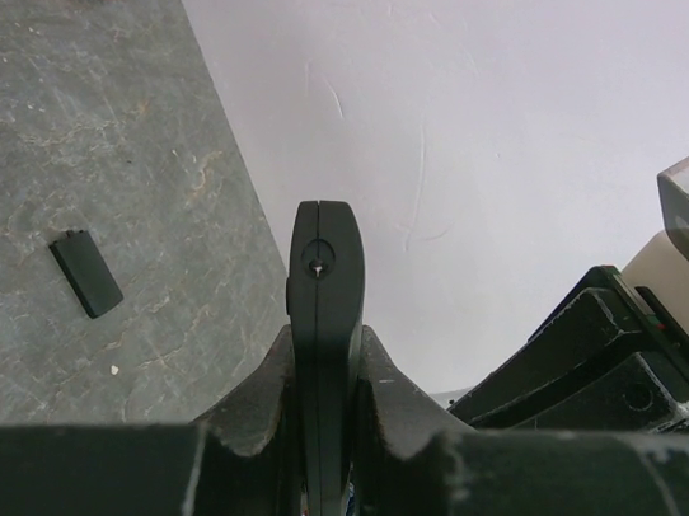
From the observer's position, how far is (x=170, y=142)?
0.548 meters

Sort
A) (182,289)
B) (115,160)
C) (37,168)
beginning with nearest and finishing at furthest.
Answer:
(37,168)
(115,160)
(182,289)

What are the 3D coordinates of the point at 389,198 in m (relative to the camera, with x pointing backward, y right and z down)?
(-0.797, 0.071, -0.093)

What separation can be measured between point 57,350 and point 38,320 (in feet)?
0.068

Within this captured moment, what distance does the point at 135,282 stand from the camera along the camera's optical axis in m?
0.392

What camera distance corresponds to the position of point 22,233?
0.982 feet

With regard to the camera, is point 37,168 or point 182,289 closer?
point 37,168

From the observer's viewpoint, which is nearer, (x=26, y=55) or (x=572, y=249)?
(x=26, y=55)

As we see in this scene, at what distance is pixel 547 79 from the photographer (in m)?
0.749

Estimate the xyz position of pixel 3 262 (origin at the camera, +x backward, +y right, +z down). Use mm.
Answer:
(-278, -194, 3)

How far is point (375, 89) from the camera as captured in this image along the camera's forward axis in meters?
0.778

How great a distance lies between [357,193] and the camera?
0.799m

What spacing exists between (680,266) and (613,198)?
670 millimetres

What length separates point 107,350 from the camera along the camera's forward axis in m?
0.334

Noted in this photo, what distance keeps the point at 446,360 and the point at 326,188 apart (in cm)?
34.9

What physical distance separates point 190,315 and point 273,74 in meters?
0.475

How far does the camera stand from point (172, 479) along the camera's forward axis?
3.5 centimetres

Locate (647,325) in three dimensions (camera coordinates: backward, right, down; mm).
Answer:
(-165, 101, 23)

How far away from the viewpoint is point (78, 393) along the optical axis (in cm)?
29.6

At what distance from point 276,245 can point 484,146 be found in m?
0.357

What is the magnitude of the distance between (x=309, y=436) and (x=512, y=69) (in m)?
0.772

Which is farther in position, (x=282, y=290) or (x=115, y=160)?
(x=282, y=290)

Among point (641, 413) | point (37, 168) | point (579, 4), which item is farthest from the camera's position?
point (579, 4)
